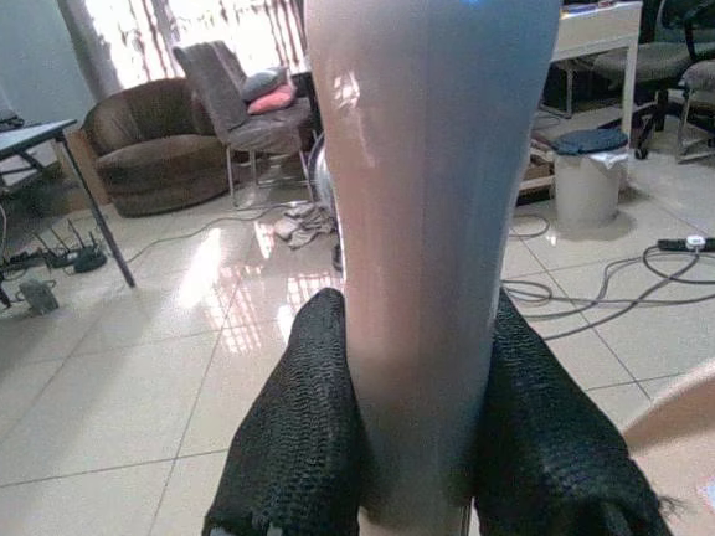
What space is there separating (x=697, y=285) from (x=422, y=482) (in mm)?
1470

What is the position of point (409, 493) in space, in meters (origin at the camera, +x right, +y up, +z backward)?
(0.007, -0.032, -0.072)

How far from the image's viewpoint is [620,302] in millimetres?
1276

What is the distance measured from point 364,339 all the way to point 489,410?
23mm

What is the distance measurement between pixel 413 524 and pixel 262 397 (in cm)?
3.1

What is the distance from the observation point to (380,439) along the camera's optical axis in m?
0.067

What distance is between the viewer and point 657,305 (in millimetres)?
1231

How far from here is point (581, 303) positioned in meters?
1.304

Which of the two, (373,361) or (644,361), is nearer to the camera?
(373,361)

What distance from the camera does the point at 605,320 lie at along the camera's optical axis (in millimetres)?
1225

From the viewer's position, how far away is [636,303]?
4.127 feet

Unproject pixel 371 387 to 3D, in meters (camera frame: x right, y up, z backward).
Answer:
(0.002, -0.016, -0.065)

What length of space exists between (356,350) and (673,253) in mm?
1613

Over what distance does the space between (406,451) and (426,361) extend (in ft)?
0.048

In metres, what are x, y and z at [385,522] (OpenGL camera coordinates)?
(0.004, -0.039, -0.075)

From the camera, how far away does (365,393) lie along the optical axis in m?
0.066

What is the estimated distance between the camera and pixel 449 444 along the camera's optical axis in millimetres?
68

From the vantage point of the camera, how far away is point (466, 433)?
0.227 feet
